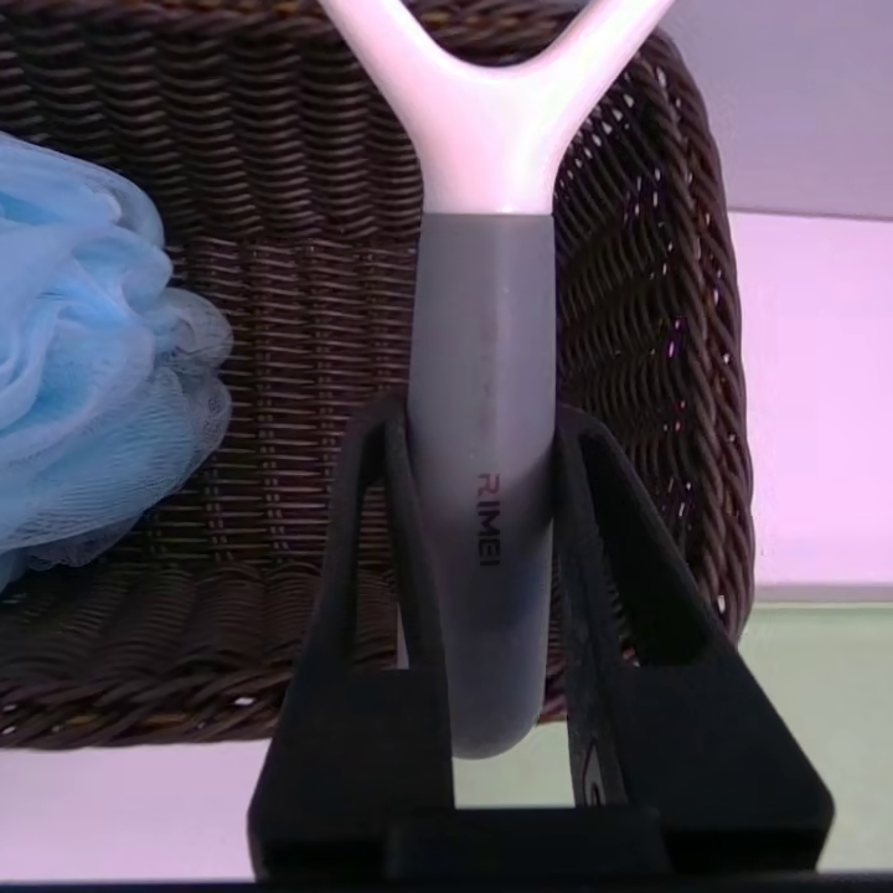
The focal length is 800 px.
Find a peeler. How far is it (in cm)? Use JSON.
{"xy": [489, 119], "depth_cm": 9.8}
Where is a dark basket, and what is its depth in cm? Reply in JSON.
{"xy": [207, 94], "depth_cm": 24.5}
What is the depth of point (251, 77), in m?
0.239
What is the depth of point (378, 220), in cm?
30.3
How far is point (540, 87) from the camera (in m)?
0.098
